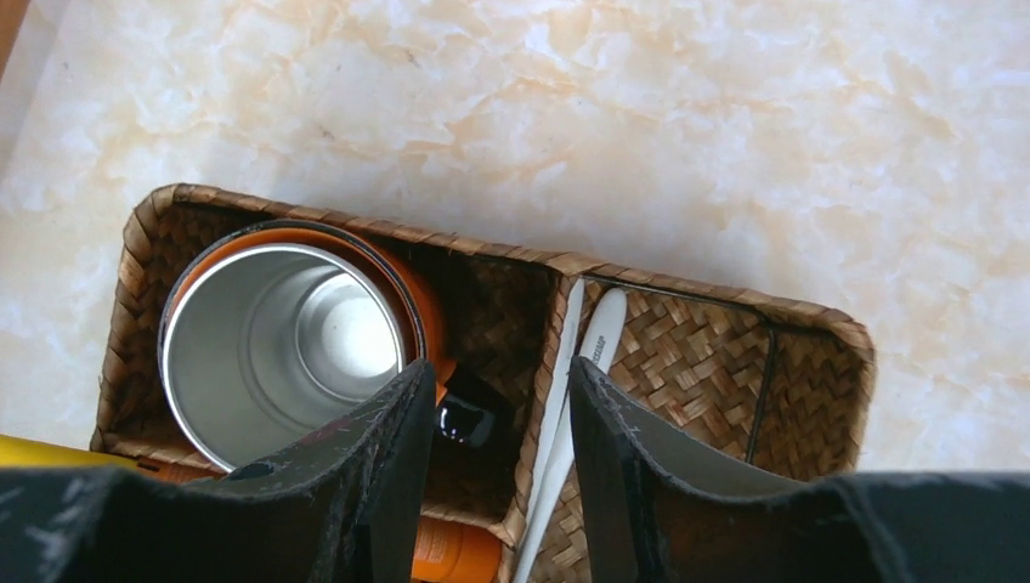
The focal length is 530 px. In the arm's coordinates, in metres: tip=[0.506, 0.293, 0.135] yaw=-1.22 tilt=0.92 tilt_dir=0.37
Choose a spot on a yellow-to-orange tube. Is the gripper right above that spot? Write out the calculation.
Yellow-to-orange tube: pixel (456, 547)
Spot straight below the gripper: (509, 348)
Error right in the image ≈ -0.022 m
Error up in the image ≈ -0.084 m
Image right, in the arm's axes = (cos(yaw), sin(yaw)) = (cos(-1.22), sin(-1.22)) = (0.344, -0.939)
Image up, in the arm's axes = (-sin(yaw), cos(yaw)) = (0.939, 0.344)
Move = error right * image right + error up * image up = -0.022 * (0.344, -0.939) + (-0.084) * (0.939, 0.344) = (-0.086, -0.008) m
New position = tip + move = (0.506, 0.293) + (-0.086, -0.008) = (0.420, 0.285) m
Distance to move = sqrt((-0.086)^2 + (-0.008)^2) = 0.086 m
Lined up (within 0.02 m)? 0.086 >= 0.02, so no
